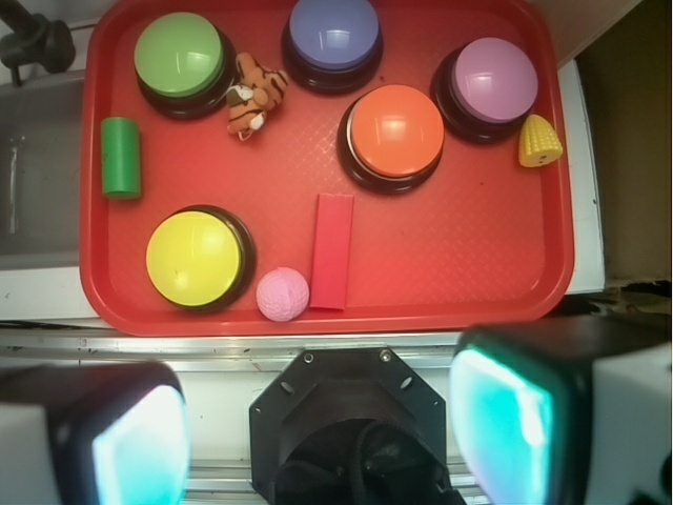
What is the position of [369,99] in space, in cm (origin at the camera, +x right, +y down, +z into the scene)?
(3.7, -11.7, 25.4)

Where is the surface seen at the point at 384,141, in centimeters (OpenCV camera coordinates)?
(4.7, -8.5, 25.3)

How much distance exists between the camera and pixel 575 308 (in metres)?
0.28

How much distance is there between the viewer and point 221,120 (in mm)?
283

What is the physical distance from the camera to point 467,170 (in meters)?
0.28

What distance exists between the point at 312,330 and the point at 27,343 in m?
0.24

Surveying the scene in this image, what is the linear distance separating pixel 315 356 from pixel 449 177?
0.18 metres

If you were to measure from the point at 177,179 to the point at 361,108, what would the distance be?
0.16 meters

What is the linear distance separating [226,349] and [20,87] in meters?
0.31

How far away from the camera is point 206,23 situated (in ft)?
0.83

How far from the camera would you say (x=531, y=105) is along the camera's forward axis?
258 mm

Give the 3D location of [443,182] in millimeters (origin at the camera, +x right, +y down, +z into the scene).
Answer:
(102, -62, 285)

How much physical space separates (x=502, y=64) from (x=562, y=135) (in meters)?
0.08

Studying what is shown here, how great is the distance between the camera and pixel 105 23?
26.8 centimetres

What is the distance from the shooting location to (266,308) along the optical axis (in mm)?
253

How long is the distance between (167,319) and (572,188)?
0.36 m

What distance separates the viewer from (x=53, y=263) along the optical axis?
28.2cm

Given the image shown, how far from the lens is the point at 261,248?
280 mm
